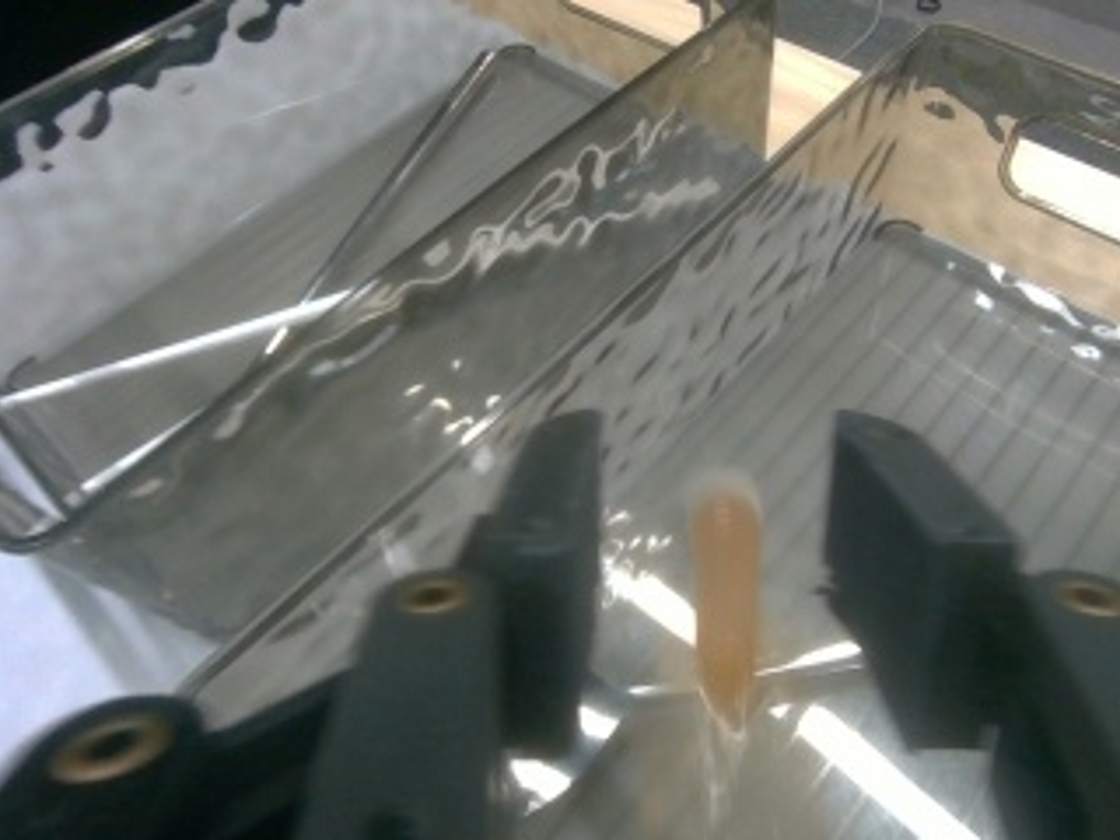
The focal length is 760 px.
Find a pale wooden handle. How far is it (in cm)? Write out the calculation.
Position in the image: (722, 614)
Opposite edges: (726, 481), (726, 726)
Size in pixels = 726 - 481 = 245 px
Actual size ≈ 6.9 cm
Depth = focal length * actual size / size in pixels = 760 * 6.9 / 245 = 21.4 cm
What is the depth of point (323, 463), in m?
0.199
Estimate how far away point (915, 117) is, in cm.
24.3
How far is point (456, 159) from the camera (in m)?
0.318
